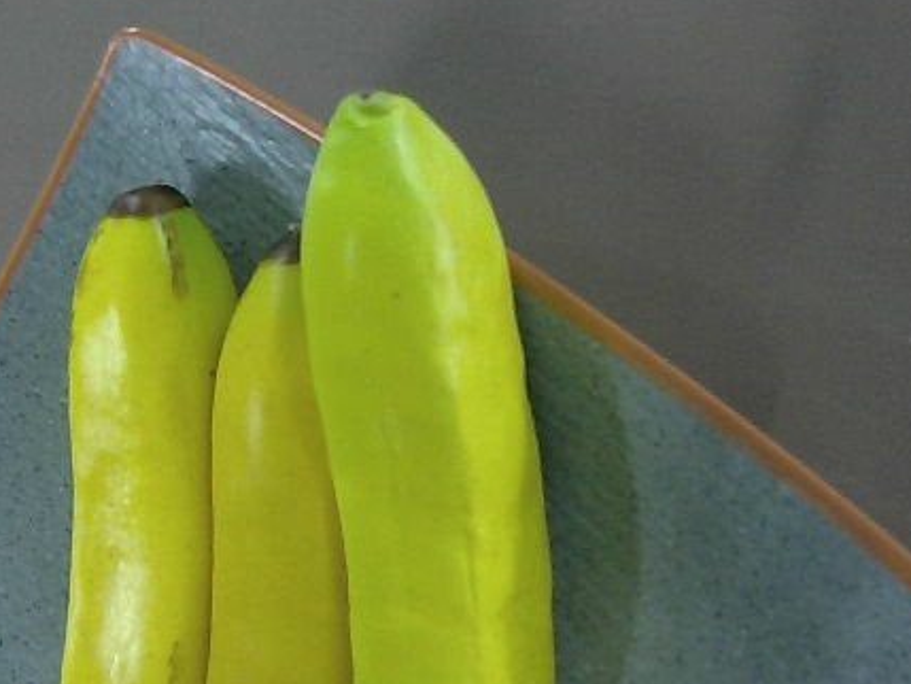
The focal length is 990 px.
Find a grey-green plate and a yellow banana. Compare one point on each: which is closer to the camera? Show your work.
Grey-green plate: at (763, 653), depth ≈ 17.4 cm
Yellow banana: at (156, 285), depth ≈ 20.9 cm
Compare the depths: 17.4 < 20.9
Closer: grey-green plate
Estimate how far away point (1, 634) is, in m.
0.253
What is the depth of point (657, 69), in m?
0.235
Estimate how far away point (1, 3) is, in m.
0.327
